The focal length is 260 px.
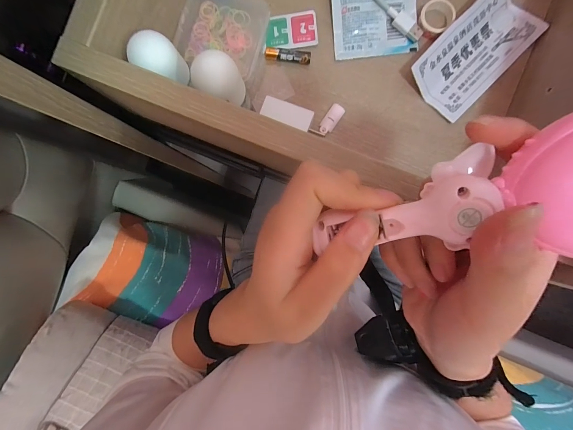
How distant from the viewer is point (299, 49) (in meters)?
0.25

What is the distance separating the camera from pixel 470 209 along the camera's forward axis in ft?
0.31

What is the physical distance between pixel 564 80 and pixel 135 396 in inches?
16.15

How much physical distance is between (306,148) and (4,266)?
0.46m

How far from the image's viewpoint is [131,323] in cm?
42.2

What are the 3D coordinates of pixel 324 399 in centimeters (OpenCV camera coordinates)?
(2.4, 11.8, 16.7)

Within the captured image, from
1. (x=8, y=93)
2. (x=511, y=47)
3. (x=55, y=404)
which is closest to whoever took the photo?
(x=8, y=93)

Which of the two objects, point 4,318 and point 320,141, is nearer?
point 320,141

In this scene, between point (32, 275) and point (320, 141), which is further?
point (32, 275)

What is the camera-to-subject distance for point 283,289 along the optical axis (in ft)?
0.41

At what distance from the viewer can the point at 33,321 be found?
42.0 cm

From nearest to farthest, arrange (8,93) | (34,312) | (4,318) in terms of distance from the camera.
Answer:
1. (8,93)
2. (4,318)
3. (34,312)

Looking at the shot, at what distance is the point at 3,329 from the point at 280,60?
527mm

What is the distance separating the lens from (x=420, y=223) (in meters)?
0.11

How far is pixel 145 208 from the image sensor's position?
2.133ft

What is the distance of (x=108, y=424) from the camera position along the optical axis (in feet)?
0.60

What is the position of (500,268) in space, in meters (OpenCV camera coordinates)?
(0.076, 0.019, 0.093)

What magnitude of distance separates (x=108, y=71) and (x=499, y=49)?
1.069 ft

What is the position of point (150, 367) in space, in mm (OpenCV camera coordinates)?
(-130, 145, 250)

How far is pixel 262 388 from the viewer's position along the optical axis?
0.17 meters

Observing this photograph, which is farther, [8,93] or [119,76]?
[119,76]

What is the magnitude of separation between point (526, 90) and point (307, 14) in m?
0.21

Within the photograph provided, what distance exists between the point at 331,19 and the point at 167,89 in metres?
0.18
